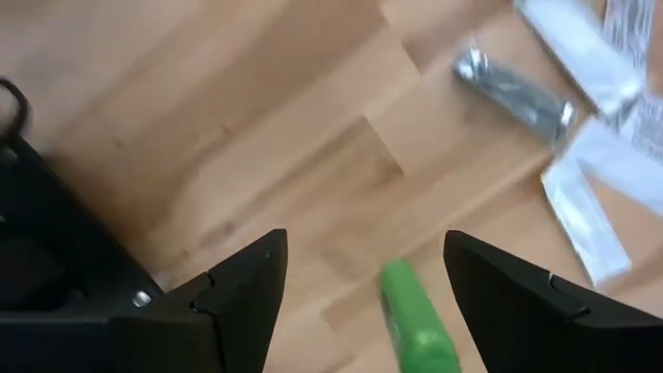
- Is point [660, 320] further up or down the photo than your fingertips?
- Down.
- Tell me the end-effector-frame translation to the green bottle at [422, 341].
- 3 cm to the right, then 5 cm down, then 1 cm forward.
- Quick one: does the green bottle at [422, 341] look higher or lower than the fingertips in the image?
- Lower.
